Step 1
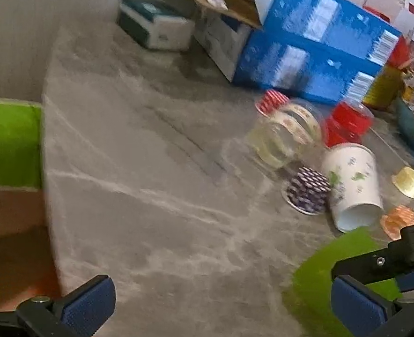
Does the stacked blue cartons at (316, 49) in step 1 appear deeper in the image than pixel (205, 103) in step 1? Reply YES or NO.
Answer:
YES
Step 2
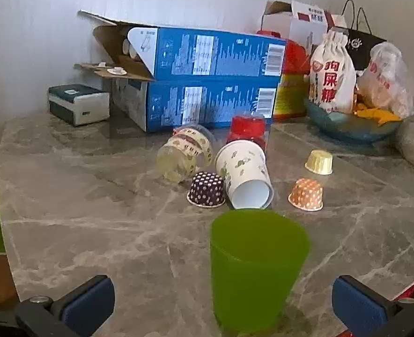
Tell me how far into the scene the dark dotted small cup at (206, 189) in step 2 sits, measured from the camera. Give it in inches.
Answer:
Its depth is about 17.0 inches.
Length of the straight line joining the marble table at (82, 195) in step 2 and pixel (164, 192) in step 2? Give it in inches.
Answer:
Close to 4.4 inches.
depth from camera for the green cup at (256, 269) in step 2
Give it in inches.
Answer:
Around 8.8 inches.
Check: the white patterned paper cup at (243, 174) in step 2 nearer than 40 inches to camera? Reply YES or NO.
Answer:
YES
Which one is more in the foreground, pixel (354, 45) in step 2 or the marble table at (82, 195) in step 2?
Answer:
The marble table at (82, 195) in step 2 is in front.
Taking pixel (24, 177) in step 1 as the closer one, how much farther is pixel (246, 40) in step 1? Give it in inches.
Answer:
Just about 4.8 inches.
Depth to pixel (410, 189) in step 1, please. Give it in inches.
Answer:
18.5 inches from the camera.
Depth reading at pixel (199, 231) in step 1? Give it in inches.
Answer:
Approximately 11.4 inches.
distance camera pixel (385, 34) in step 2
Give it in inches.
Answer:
The depth is 41.3 inches.
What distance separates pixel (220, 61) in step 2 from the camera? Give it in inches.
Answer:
Its depth is about 26.7 inches.
